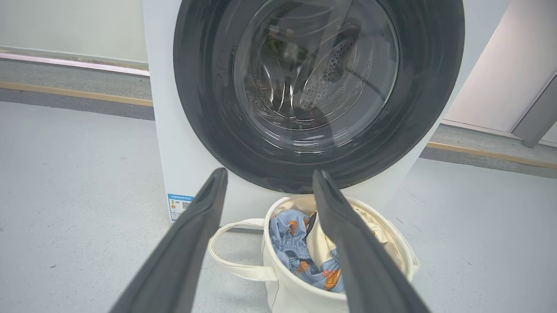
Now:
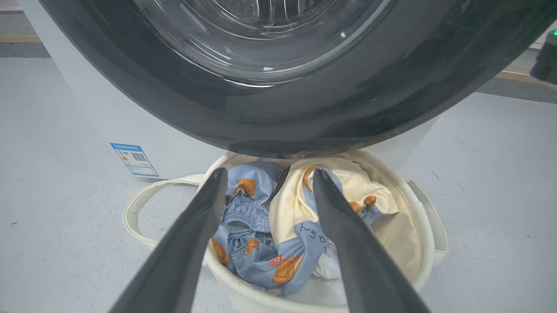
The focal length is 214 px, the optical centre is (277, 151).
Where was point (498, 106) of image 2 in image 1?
[437, 168]
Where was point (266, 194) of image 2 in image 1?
[304, 232]
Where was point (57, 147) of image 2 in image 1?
[83, 194]
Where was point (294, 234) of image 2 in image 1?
[331, 257]
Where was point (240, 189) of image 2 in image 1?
[288, 228]
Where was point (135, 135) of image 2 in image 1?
[195, 188]
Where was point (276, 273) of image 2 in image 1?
[326, 281]
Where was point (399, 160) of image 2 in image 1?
[380, 209]
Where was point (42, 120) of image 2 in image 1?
[62, 167]
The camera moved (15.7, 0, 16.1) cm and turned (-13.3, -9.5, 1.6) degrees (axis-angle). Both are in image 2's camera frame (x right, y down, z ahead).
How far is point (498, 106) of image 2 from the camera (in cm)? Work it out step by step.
In image 1: (437, 168)
Lens distortion: too large to triangulate
Depth by eye ≈ 89.0 cm
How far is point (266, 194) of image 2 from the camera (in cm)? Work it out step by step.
In image 1: (304, 232)
Lens distortion: small
Without the rotation = (304, 232) rotated by (13.3, 9.5, -1.6) degrees = (340, 179)
Parallax in x = 340 - 266 = 74 px
Pixels from centre = 340 - 277 = 63 px
Depth = (focal length * move right - pixels from centre * move ahead) / parallax = (214 * 15.7 - 63 * 16.1) / 74 = (3359.8 - 1014.3) / 74 = 2345.5 / 74 = 31.7 cm
